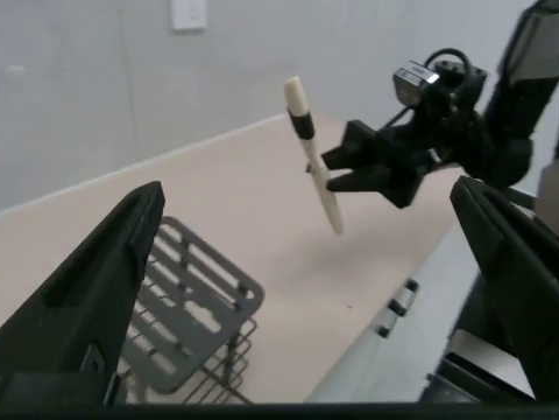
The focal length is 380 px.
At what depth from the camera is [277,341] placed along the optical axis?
0.52 m

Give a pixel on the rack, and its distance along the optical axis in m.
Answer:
(191, 296), 0.303 m

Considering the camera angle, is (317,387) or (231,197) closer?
(317,387)

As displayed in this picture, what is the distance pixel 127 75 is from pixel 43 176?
0.24m

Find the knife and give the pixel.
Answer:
[308, 147]

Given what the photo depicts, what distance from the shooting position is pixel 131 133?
2.602ft

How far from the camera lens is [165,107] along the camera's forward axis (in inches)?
32.85

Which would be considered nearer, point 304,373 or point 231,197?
point 304,373

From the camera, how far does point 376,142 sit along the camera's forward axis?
444mm

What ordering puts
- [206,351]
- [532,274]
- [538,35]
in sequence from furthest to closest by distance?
[538,35] > [206,351] > [532,274]

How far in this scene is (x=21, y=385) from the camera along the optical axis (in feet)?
0.20

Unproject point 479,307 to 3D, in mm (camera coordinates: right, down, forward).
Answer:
(318, 155, 598)

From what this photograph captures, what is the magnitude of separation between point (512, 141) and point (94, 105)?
0.68m

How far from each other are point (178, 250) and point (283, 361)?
0.815 feet

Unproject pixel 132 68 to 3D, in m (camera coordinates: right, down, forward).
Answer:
(-0.283, -0.271, 0.730)

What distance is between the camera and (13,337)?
6.9cm

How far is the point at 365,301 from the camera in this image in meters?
0.60

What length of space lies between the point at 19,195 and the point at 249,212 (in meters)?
0.41

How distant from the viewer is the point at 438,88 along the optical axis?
39.5 centimetres
